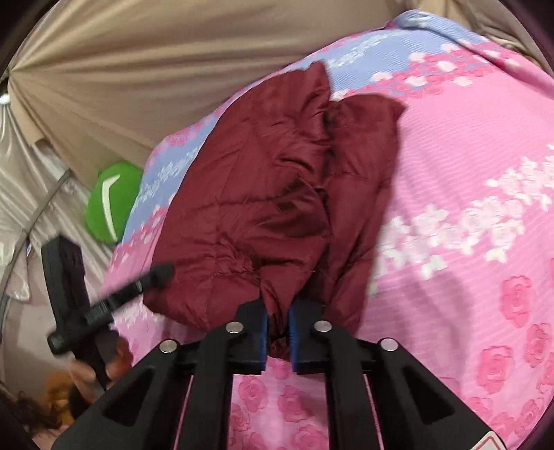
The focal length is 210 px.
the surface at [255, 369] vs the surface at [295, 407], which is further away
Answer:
In this photo, of the surface at [255, 369] and the surface at [295, 407], the more distant one is the surface at [295, 407].
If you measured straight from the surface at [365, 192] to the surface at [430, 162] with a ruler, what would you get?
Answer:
The distance separating the surface at [365, 192] and the surface at [430, 162] is roughly 9.8 cm.
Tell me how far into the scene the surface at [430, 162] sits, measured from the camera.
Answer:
The surface at [430, 162] has a depth from the camera of 16.8 cm.
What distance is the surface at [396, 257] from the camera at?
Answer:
The surface at [396, 257] sits 14.9 cm from the camera.
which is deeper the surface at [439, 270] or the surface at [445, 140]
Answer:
Between the surface at [439, 270] and the surface at [445, 140], the one lying at greater depth is the surface at [445, 140].
